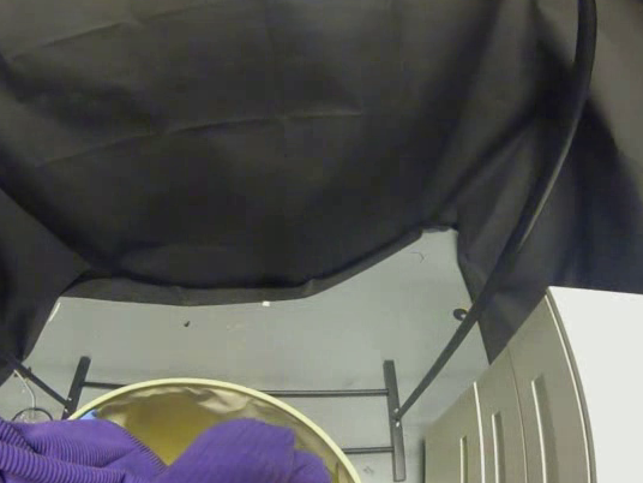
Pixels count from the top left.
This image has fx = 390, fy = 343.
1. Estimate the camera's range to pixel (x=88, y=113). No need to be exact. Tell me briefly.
30in, roughly.
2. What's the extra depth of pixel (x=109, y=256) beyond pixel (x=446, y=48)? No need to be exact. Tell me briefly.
Pixel (x=109, y=256) sits 7in further back.
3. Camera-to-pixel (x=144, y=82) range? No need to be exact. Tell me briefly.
About 30in.
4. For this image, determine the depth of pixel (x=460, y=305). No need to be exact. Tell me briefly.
Its depth is about 43in.
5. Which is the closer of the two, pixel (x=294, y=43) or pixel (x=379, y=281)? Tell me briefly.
Looks like pixel (x=294, y=43).
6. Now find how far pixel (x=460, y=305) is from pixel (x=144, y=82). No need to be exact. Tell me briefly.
42in
